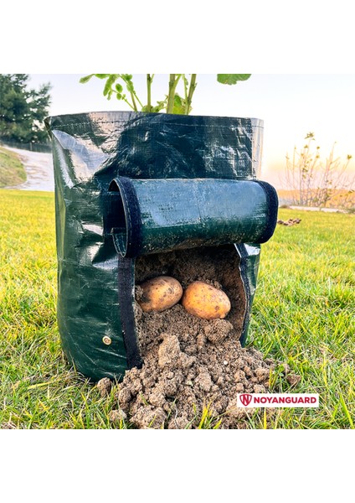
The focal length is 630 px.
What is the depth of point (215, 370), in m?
1.030
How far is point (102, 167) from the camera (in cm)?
98.0
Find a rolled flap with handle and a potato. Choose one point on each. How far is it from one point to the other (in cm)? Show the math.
Rolled flap with handle: at (191, 214), depth ≈ 94.3 cm
Potato: at (205, 301), depth ≈ 106.4 cm
Difference across the image ≈ 14.2 cm
Depth difference = 106.4 - 94.3 = 12.1 cm
Total distance = sqrt(difference across the image^2 + depth difference^2) = sqrt(14.2^2 + 12.1^2) = 18.7 cm
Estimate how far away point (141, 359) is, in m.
1.033
